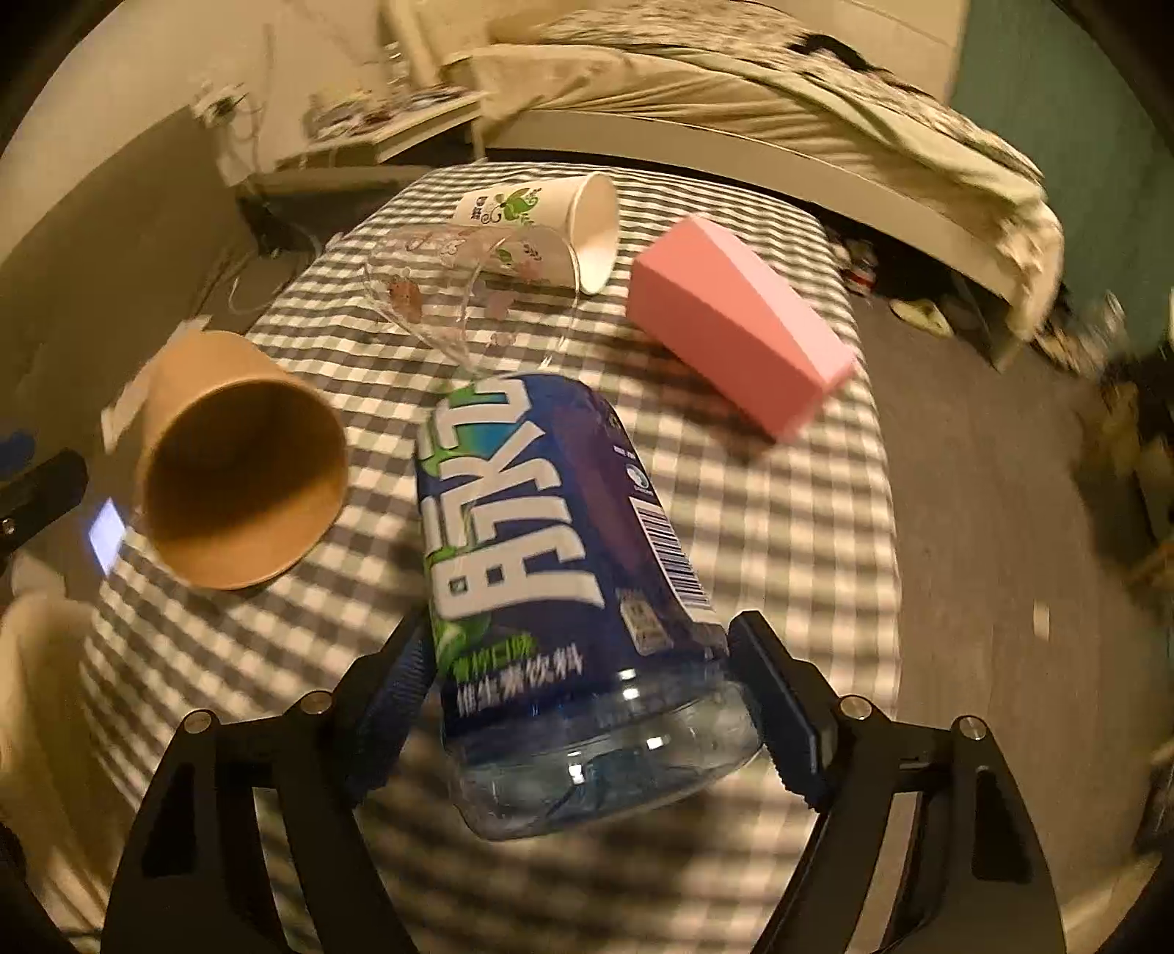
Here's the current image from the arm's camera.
1. If the photo is trimmed a little at a time from the bottom, which of the white printed paper cup near (580, 207) or the brown paper cup near (242, 465) gets cut off first?
1) the white printed paper cup
2) the brown paper cup
2) the brown paper cup
2. If I put my fingers on the right side of the white printed paper cup near (580, 207), from the camera's view, are they between the white printed paper cup near (580, 207) and the brown paper cup near (242, 465)?
1) yes
2) no
2) no
3. If you reflected this image in a mirror held along its side edge, would the reflection show the brown paper cup near (242, 465) to the right or left of the white printed paper cup near (580, 207)?
1) right
2) left
1) right
